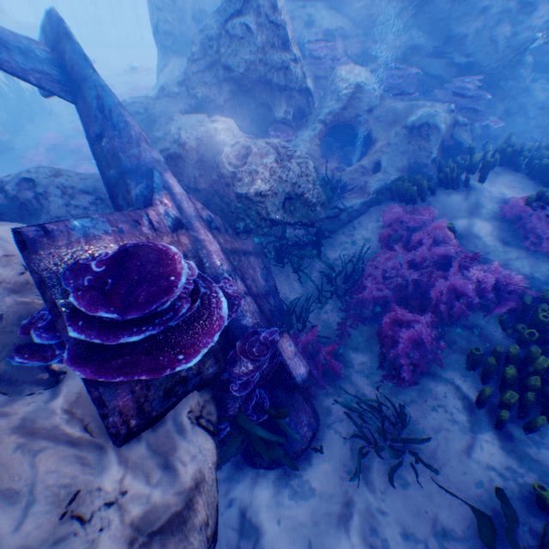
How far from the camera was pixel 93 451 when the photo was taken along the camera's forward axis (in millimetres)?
2615

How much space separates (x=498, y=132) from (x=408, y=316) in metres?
9.87

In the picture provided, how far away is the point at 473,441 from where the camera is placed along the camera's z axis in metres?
3.81

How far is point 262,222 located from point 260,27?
5308mm

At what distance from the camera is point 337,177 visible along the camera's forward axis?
826 cm

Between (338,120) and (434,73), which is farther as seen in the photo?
(434,73)

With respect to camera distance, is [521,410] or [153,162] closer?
[521,410]

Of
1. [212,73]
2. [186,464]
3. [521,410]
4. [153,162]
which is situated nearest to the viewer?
[186,464]

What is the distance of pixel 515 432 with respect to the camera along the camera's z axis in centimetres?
375

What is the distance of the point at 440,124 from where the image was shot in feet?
23.2

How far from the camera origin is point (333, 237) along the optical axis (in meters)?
7.52

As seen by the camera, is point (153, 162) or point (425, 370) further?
point (153, 162)

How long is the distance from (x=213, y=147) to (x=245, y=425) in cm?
537

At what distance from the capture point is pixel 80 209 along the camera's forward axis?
18.7 ft

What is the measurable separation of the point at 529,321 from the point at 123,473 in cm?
593

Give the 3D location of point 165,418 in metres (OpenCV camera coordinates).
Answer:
(-1.28, 1.68, 3.20)

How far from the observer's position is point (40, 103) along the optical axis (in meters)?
18.8

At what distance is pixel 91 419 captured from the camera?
9.45ft

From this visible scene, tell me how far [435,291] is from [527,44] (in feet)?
30.9

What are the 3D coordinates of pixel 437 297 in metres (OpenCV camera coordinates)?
(3.00, 0.42, 5.07)

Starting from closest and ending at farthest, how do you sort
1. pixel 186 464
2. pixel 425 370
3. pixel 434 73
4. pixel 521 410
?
pixel 186 464 < pixel 521 410 < pixel 425 370 < pixel 434 73

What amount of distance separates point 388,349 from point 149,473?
4.18m

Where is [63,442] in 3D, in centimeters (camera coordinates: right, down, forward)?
(-194, 154, 252)
